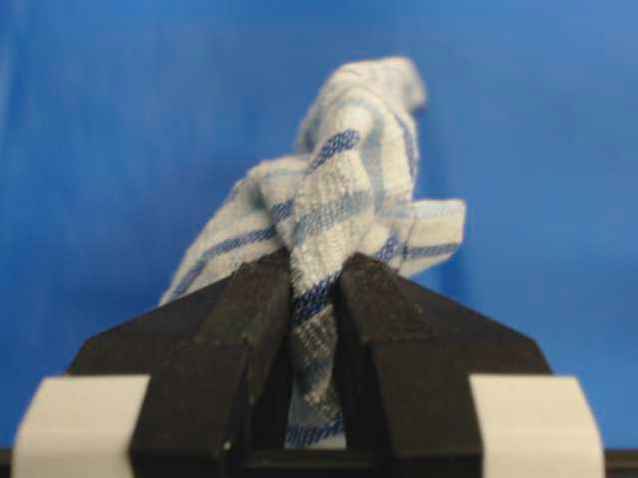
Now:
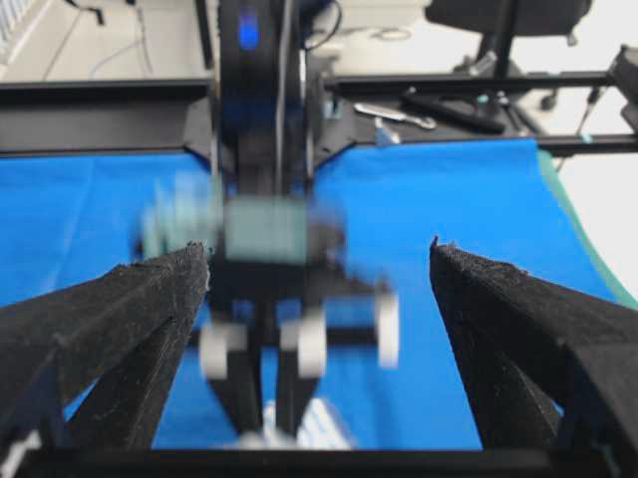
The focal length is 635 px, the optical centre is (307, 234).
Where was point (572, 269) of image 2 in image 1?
out of view
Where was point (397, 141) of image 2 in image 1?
out of view
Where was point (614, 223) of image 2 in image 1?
out of view
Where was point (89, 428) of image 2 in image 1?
on the gripper
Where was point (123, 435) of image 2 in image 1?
on the gripper
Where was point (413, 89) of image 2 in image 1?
out of view
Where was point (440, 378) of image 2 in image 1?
[533, 239]
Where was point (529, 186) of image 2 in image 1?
out of view
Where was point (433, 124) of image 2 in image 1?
out of view
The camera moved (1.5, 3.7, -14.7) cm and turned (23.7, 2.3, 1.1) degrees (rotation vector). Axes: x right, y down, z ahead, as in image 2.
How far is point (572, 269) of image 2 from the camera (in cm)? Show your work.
Match in image 1: out of view, so can't triangulate
Estimated depth ≈ 58.4 cm
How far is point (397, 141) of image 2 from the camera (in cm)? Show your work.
Match in image 1: out of view, so can't triangulate
Estimated depth ≈ 75.3 cm
